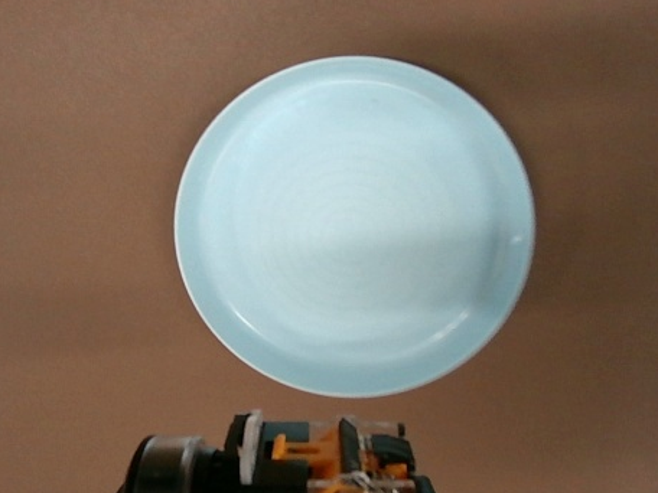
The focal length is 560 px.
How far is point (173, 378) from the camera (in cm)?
36.0
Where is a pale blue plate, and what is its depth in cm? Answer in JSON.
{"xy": [355, 212], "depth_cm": 30.0}
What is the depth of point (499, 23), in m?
0.26
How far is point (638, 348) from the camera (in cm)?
32.5
